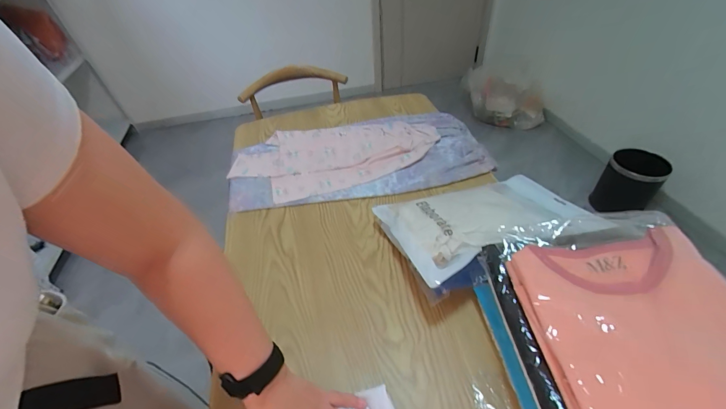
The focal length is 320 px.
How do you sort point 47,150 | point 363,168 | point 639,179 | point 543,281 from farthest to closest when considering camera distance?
point 639,179
point 363,168
point 543,281
point 47,150

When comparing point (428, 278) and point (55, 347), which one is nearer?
point (55, 347)

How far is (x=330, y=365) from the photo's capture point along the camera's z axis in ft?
1.500

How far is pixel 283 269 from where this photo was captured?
0.586 metres

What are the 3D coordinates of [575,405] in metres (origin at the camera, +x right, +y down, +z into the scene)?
(0.194, 0.184, 0.297)

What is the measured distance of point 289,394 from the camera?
0.378 meters

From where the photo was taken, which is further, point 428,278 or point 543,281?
point 428,278

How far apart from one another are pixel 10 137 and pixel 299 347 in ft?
1.330

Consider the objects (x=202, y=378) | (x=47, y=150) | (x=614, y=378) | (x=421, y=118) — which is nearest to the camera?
(x=47, y=150)

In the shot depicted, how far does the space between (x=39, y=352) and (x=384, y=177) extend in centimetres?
60.9

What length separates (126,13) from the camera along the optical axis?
163.0 cm

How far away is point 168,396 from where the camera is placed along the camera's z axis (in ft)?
1.658

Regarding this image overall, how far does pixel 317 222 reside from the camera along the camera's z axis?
66.9 cm

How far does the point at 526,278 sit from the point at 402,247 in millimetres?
196

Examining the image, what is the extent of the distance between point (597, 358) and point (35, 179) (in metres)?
0.472

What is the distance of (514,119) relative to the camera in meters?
2.255

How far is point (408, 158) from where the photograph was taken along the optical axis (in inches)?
31.06

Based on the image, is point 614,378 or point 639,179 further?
point 639,179

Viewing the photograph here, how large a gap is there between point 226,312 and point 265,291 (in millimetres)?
225

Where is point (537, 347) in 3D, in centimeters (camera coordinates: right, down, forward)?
(18.5, 15.1, 34.4)

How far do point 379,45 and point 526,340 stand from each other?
259.9 centimetres

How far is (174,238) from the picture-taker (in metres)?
0.304

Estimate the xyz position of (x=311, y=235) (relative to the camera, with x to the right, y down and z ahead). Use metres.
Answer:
(-0.103, 0.062, 0.644)
